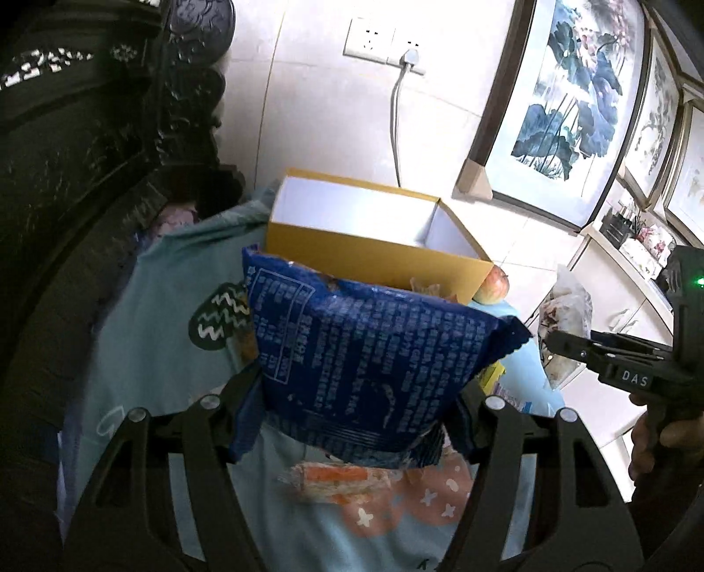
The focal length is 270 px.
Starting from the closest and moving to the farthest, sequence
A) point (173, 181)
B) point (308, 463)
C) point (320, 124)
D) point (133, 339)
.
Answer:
point (308, 463) → point (133, 339) → point (173, 181) → point (320, 124)

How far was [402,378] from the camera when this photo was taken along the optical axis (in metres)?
0.078

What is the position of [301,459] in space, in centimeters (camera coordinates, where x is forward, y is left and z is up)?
(22.1, 4.9, -17.7)

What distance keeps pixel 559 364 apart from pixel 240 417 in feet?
0.765

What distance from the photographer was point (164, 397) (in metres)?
0.224

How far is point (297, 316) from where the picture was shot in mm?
87

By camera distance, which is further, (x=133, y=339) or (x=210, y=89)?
(x=210, y=89)

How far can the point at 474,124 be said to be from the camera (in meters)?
0.512

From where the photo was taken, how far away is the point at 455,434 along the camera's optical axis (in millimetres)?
72

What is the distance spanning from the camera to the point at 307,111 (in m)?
0.456

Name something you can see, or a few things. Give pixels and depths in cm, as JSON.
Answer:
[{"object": "light-blue cloth", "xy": [145, 308], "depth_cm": 29.3}, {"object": "blue snack bag", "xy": [365, 357], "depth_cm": 8.0}]

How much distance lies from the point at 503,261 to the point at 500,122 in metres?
0.513

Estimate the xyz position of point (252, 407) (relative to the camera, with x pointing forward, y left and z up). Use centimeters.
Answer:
(7.7, 3.2, -4.1)

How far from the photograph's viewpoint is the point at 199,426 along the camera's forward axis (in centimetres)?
5.9

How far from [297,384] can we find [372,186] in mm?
478

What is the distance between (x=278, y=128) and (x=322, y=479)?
564 millimetres

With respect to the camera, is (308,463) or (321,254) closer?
(308,463)

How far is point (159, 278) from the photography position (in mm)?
341
